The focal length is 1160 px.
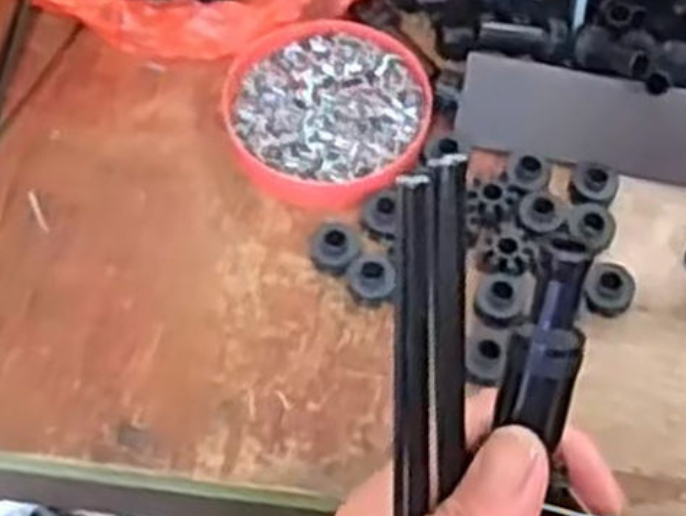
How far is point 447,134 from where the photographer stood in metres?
0.47

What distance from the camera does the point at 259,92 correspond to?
47.4cm

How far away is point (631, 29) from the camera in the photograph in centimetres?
46.2

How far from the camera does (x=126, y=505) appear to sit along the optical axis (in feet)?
1.35

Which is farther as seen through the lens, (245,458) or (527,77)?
(527,77)

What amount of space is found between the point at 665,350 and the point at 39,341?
229 mm

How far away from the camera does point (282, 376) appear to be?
413 mm

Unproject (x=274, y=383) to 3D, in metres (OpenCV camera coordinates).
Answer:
(-0.024, 0.044, 0.411)

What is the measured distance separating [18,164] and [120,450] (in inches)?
5.15

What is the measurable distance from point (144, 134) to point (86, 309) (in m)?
0.08

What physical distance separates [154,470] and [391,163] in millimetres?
146

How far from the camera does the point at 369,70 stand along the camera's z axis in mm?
479

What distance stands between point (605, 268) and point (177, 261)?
0.525 feet

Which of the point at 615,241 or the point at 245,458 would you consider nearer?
the point at 245,458

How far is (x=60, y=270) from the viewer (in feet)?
1.45

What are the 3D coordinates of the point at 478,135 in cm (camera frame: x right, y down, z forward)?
(5.5, -4.9, 46.4)

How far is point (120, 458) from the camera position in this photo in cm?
40.1

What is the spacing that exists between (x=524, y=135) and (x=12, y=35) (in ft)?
0.71

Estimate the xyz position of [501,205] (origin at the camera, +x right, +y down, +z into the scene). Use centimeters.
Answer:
(6.1, -2.0, 44.2)

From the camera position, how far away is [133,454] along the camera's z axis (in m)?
0.40
